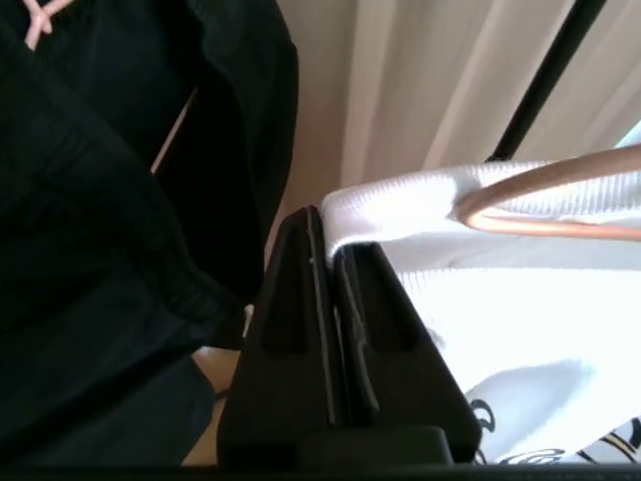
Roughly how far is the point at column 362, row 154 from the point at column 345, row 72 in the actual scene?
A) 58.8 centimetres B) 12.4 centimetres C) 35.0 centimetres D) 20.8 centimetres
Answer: D
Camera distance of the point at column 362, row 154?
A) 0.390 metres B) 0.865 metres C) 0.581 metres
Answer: B
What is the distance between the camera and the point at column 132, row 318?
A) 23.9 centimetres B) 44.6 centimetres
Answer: A
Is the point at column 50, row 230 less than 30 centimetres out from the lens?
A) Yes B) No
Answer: A
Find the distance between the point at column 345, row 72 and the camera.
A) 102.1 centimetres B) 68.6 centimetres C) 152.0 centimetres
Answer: B
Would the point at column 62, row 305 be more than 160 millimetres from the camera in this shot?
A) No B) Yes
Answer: B
